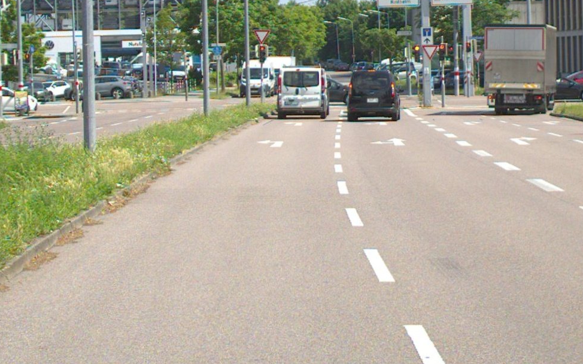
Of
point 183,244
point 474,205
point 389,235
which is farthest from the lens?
point 474,205

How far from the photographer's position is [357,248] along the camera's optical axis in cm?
1956

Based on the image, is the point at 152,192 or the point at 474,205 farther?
the point at 152,192

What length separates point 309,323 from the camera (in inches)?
530

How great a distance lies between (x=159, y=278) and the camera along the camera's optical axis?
16.5 meters

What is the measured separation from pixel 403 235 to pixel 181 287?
573cm

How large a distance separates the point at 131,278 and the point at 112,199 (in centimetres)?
762

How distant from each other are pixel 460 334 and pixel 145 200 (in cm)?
1392

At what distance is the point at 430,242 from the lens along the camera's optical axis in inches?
801

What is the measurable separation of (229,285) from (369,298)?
139 centimetres

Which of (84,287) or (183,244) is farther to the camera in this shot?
(183,244)

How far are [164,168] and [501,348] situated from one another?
20210mm

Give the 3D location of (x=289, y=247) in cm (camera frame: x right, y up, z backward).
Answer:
(-2, -62, -1957)

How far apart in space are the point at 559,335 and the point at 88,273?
527cm

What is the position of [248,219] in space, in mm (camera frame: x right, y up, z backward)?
(-496, -424, -23607)

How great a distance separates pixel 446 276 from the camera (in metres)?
16.8

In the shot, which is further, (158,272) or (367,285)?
(158,272)

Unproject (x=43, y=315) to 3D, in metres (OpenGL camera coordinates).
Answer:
(-1.68, -0.90, -13.90)

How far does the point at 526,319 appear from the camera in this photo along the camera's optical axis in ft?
45.2

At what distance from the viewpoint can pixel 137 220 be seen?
23.2 metres

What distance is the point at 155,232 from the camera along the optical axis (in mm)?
21493

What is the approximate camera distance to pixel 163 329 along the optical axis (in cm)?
1308

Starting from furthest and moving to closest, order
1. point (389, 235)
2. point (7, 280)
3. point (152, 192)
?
point (152, 192) → point (389, 235) → point (7, 280)
